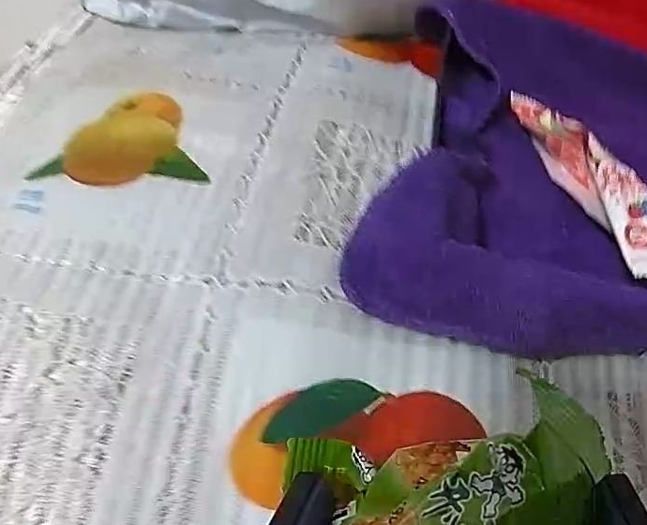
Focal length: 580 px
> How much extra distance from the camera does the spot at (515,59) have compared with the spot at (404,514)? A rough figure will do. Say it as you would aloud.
twenty-one centimetres
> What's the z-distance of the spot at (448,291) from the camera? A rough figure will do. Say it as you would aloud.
eighteen centimetres
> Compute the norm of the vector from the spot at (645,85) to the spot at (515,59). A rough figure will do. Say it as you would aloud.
nine centimetres
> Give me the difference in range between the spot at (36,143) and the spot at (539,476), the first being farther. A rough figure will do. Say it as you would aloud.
sixteen centimetres
